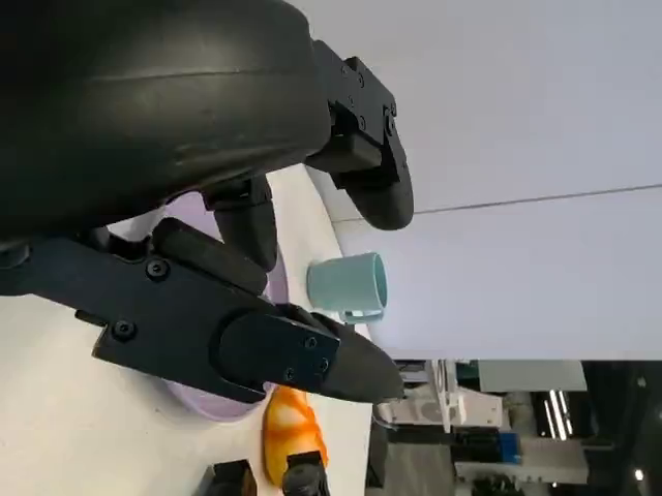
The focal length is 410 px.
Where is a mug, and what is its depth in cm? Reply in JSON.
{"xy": [345, 284], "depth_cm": 54.9}
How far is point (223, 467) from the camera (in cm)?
31.3
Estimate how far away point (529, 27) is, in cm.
45.4
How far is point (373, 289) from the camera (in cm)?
53.5
